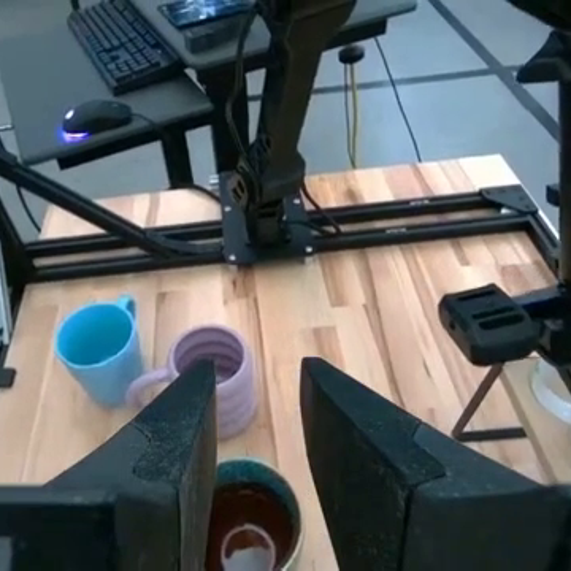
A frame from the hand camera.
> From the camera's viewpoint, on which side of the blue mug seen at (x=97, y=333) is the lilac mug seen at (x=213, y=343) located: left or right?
Right.
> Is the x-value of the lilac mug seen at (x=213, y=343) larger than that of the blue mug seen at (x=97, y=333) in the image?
Yes.
